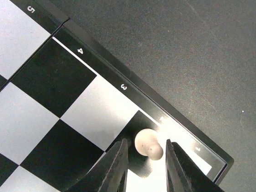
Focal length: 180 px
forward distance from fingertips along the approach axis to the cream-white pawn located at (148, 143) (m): 0.006
